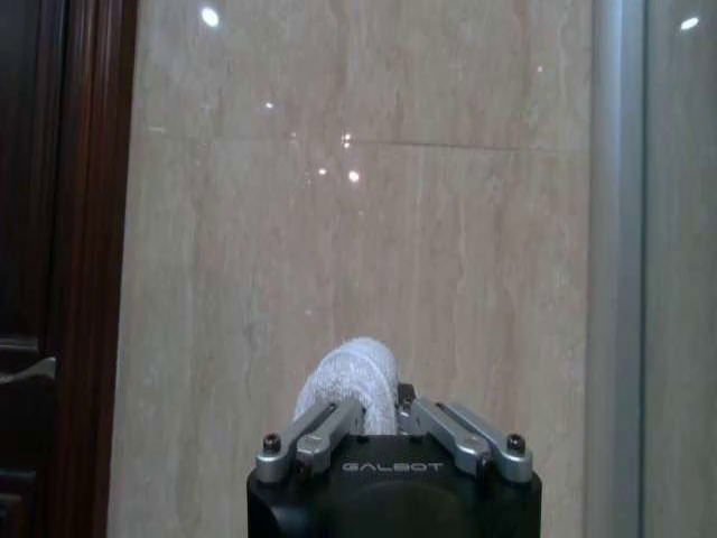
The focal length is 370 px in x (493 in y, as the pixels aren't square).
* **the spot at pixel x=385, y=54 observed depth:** 38.1 centimetres
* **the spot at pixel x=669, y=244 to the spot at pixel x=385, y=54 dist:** 30.1 centimetres
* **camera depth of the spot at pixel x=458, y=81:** 37.4 centimetres
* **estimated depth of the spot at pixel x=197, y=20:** 39.6 centimetres
